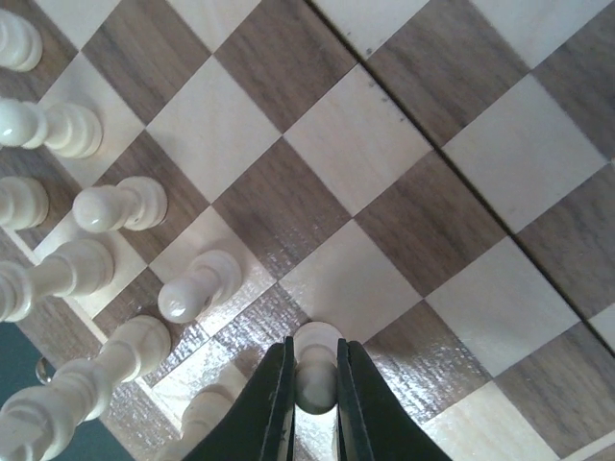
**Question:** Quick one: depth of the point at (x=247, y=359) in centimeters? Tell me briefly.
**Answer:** It's roughly 11.7 centimetres from the lens.

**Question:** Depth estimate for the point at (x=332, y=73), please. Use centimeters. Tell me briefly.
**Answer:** It's 10.1 centimetres away.

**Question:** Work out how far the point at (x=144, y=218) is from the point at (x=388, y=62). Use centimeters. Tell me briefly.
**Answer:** approx 7.9 centimetres

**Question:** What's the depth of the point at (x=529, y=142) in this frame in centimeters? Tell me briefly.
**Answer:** Roughly 9.5 centimetres from the viewpoint.

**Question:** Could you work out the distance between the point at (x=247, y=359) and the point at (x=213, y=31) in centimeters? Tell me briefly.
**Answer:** Estimated: 9.7 centimetres.

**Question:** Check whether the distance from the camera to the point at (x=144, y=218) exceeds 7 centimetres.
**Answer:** yep

